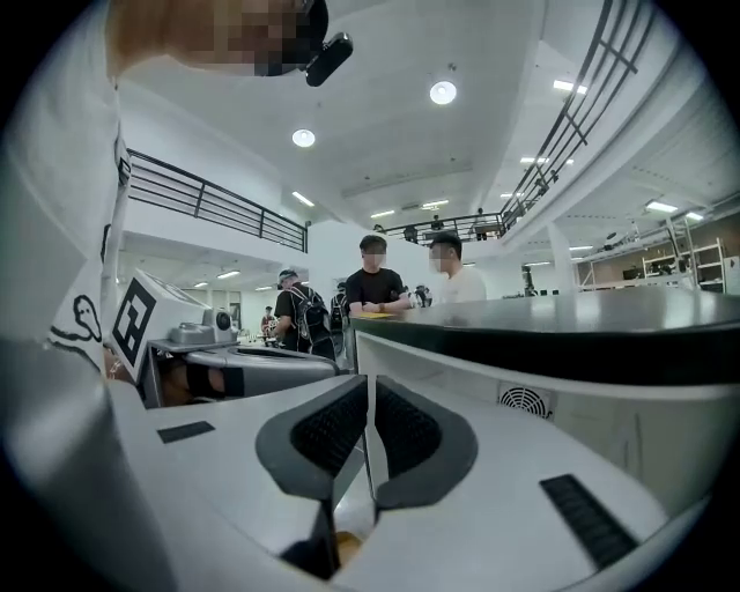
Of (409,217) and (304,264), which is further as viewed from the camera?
(409,217)

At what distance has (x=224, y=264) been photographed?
3.352 meters

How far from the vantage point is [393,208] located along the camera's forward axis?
6.262 m

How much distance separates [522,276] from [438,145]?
445.4 centimetres

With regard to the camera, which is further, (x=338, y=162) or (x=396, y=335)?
(x=338, y=162)

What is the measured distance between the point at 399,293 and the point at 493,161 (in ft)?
16.612

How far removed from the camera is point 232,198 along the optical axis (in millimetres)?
2828

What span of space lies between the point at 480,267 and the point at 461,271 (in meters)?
4.624

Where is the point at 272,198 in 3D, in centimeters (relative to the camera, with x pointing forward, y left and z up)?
(386.7, 257.6, 241.8)

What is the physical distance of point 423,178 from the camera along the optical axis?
4868 mm

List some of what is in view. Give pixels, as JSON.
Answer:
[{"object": "round vent", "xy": [525, 400]}]

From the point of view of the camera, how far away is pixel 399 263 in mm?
3819

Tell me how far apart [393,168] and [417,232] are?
6.994 ft

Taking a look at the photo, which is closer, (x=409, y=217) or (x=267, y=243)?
(x=267, y=243)

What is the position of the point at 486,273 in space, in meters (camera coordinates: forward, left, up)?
(4.623, -3.397, 0.529)

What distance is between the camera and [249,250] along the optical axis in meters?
3.233

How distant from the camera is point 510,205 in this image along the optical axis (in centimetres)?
383.5

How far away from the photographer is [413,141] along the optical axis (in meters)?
3.544
